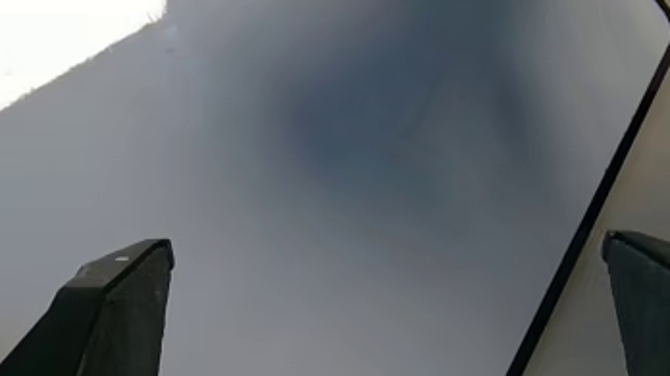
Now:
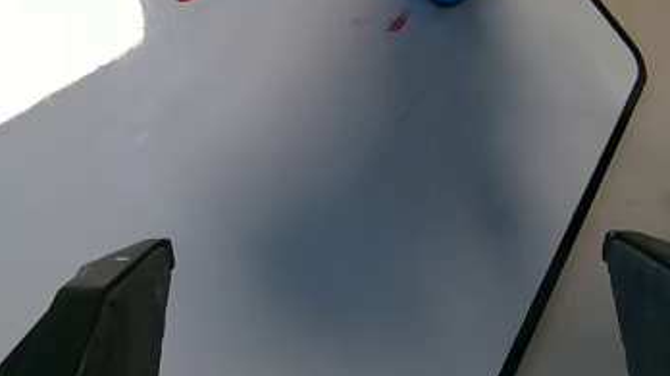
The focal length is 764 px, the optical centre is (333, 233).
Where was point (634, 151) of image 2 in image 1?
[664, 116]
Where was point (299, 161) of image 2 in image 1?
[334, 118]
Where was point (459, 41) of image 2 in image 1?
[491, 3]
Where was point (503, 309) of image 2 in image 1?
[532, 268]
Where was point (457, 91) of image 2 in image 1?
[489, 53]
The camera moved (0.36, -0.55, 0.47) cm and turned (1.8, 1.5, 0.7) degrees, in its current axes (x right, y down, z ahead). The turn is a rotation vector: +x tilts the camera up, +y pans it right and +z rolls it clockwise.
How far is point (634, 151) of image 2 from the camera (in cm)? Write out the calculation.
Match in image 1: (664, 116)
Lens distortion: small
Corrected for the turn = (664, 116) rotated by (-1.8, -1.5, -0.7) degrees = (638, 138)
Shift in y = 138 - 151 = -13 px
Pixels from centre = 138 - 233 = -95 px
Depth = (focal length × move down - pixels from centre × move ahead) / shift = (764 × (-0.55) - (-95) × 0.47) / (-13) = (-420.2 - (-44.65)) / (-13) = -375.55 / (-13) = 28.9 cm
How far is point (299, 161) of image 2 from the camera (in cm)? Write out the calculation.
Match in image 1: (334, 118)
Lens distortion: small
Corrected for the turn = (334, 118) rotated by (-1.8, -1.5, -0.7) degrees = (313, 143)
Shift in y = 143 - 161 = -18 px
Pixels from centre = 143 - 233 = -90 px
Depth = (focal length × move down - pixels from centre × move ahead) / shift = (764 × (-0.55) - (-90) × 0.47) / (-18) = (-420.2 - (-42.3)) / (-18) = -377.9 / (-18) = 21.0 cm
